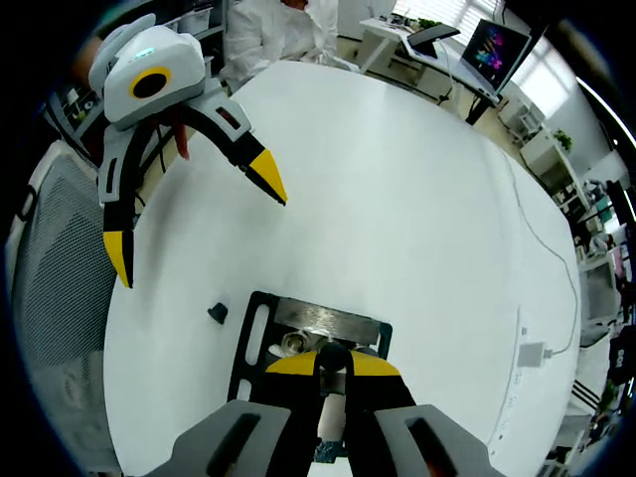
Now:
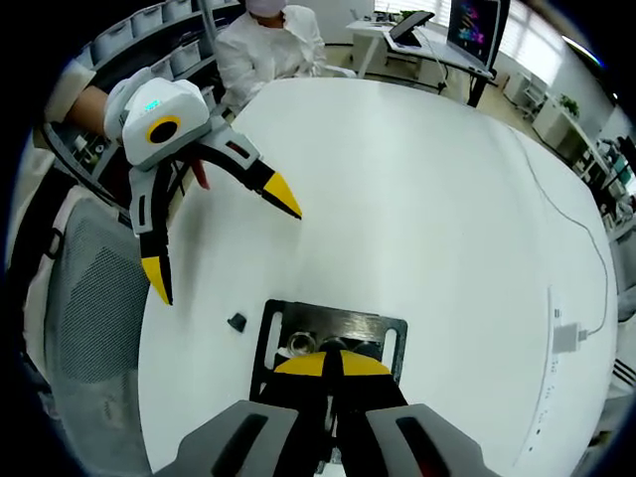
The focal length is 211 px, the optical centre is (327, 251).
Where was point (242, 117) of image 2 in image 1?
[240, 91]
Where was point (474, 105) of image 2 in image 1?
[471, 123]
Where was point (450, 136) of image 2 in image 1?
[446, 149]
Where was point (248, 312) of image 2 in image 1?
[230, 303]
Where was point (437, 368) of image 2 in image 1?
[415, 370]
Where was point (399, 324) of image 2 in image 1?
[383, 327]
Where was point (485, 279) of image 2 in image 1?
[463, 291]
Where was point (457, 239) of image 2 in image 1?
[442, 250]
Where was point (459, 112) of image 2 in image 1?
[457, 127]
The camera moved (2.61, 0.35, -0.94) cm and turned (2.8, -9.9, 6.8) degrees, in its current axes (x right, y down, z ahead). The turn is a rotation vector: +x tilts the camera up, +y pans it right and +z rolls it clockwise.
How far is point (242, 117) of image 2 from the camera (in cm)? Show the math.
In image 1: (240, 91)
Lens distortion: too large to triangulate
Depth by eye: about 32.5 cm
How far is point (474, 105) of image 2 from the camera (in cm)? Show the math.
In image 1: (471, 123)
Lens distortion: too large to triangulate
Depth by eye: about 45.6 cm
